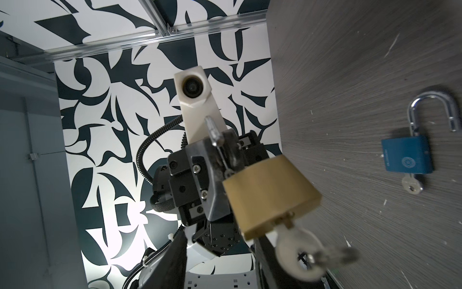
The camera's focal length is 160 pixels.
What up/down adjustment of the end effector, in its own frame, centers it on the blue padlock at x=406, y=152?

Up: 1.0 centimeters.

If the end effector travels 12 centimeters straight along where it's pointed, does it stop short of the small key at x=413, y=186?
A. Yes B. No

B.

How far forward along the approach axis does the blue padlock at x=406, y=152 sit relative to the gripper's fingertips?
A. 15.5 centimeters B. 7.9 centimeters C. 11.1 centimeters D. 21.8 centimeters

B.

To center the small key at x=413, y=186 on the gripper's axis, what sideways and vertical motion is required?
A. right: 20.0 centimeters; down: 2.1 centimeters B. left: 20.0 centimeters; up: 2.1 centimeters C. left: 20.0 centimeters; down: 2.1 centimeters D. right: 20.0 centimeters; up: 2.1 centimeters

A.

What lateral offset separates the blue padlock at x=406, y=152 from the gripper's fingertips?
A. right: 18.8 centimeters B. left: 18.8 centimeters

A.

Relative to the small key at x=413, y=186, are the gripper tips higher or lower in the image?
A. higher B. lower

B.

